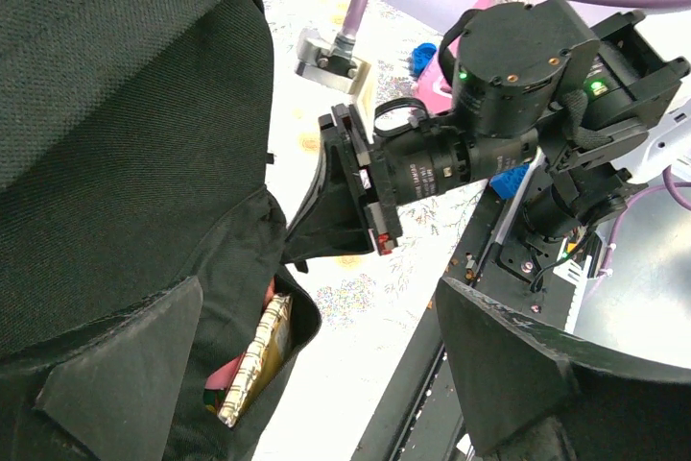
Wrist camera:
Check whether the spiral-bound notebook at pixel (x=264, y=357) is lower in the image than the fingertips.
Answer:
Yep.
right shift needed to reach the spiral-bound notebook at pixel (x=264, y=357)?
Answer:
Nope
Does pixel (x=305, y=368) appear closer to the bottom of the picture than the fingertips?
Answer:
Yep.
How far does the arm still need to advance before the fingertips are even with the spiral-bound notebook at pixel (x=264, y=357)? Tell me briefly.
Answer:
About 4.7 cm along the axis.
